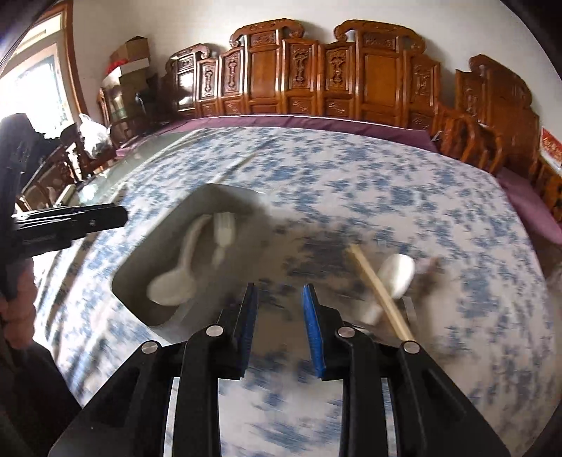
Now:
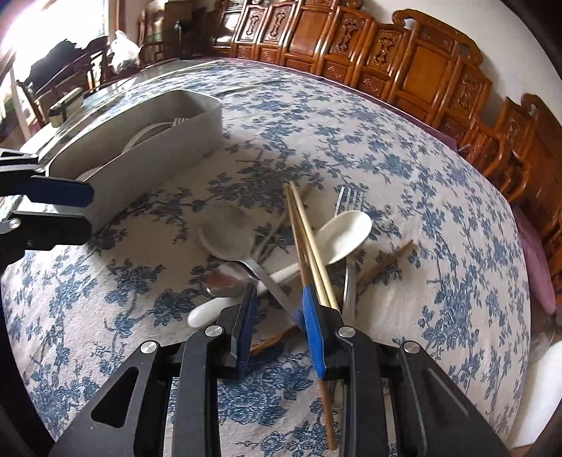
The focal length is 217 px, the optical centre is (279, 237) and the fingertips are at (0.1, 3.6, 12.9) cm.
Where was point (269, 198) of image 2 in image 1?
[334, 266]
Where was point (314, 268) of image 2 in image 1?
[389, 306]
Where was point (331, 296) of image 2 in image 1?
[402, 319]
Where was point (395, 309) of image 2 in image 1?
[440, 309]
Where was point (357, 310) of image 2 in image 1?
[419, 321]
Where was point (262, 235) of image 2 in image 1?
[342, 295]
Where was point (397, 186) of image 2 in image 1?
[409, 216]
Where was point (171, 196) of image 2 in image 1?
[259, 289]
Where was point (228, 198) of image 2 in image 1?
[305, 276]
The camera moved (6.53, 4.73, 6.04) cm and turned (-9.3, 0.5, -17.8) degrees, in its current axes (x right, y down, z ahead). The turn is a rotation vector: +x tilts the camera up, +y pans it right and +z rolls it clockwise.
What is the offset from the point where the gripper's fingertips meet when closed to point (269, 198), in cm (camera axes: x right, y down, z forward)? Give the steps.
In image 1: (334, 266)
Lens distortion: small
Corrected for the turn = (334, 266) rotated by (9.3, -0.5, 17.8) degrees = (325, 246)
Disparity in x = 325 - 269 = 56 px
Pixels from centre = 325 - 279 = 46 px
Depth = (focal length · move right - pixels from centre · move ahead) / disparity = (217 · 6.53 - 46 · 6.04) / 56 = (1417.01 - 277.84) / 56 = 1139.17 / 56 = 20.3 cm
Right of the camera = (x - centre x) · depth / focal length = (269 - 279) · 20.3 / 217 = -0.9 cm
Down from the camera = (y - centre y) · depth / focal length = (198 - 237) · 20.3 / 217 = -3.6 cm
Offset = (right, down, depth) - fingertips = (-0.9, -3.6, 20.3) - (0.1, 3.6, 12.9) = (-1.0, -7.2, 7.4) cm
Between the fingers? no
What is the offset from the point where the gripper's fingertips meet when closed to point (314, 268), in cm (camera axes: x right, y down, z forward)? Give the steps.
In image 1: (389, 306)
Lens distortion: too large to triangulate
Depth by eye ≈ 15.0 cm
Right of the camera = (x - centre x) · depth / focal length = (314 - 279) · 15.0 / 217 = 2.4 cm
Down from the camera = (y - centre y) · depth / focal length = (268 - 237) · 15.0 / 217 = 2.1 cm
Offset = (right, down, depth) - fingertips = (2.4, 2.1, 15.0) - (0.1, 3.6, 12.9) = (2.3, -1.5, 2.1) cm
Between the fingers? no
